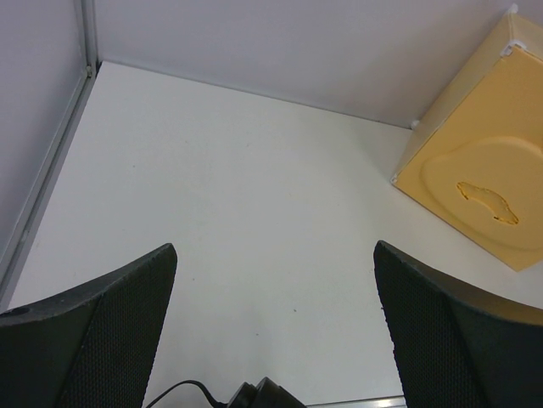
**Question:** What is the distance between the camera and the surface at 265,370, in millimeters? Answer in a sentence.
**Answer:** From the lens, the surface at 265,370 is about 444 mm away.

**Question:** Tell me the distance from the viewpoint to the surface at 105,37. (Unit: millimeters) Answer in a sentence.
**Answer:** The z-distance from the camera to the surface at 105,37 is 734 mm.

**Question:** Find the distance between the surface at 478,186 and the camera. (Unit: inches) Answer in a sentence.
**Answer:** The distance from the camera to the surface at 478,186 is 26.9 in.

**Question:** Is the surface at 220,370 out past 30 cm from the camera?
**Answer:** yes

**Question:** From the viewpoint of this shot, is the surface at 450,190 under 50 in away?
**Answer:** yes

